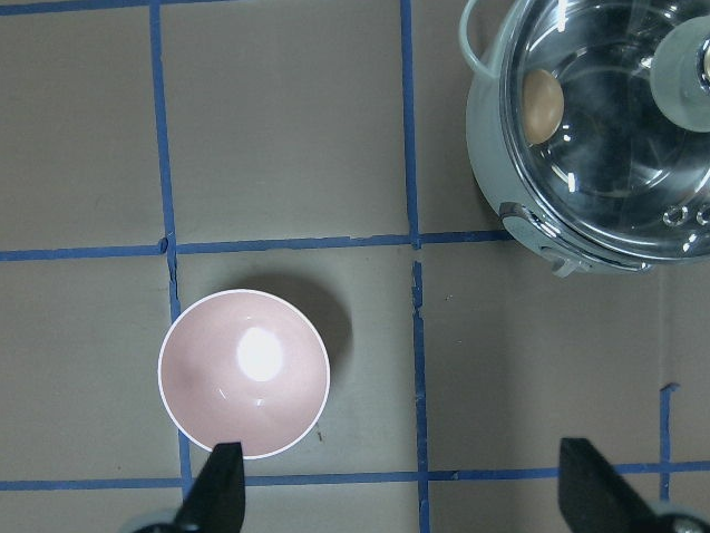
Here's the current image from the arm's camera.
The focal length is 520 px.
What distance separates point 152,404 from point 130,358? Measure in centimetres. They're about 5.1cm apart.
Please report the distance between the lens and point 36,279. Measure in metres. Point 36,279 sits about 0.517m away.
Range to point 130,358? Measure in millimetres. The camera is 520mm from point 130,358.
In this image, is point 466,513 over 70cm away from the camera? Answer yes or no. No
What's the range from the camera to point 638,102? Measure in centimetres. Estimated at 44.4cm.
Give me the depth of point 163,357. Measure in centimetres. It's about 44.3cm away.
